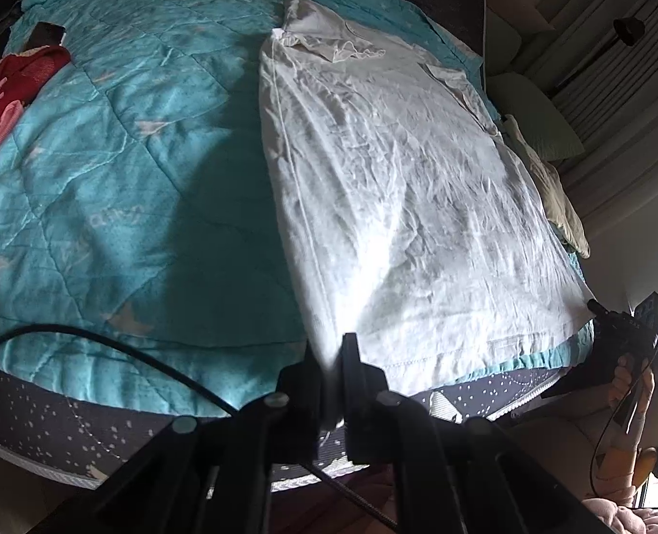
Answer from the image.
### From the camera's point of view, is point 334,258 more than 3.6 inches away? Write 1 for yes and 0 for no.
1

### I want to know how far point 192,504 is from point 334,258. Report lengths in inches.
5.0 inches

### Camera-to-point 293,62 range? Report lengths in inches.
9.3 inches

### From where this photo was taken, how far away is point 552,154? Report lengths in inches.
33.4 inches

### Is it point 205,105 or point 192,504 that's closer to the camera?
point 192,504

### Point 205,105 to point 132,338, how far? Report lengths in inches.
6.8 inches

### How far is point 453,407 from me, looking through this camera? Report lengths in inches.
6.8 inches

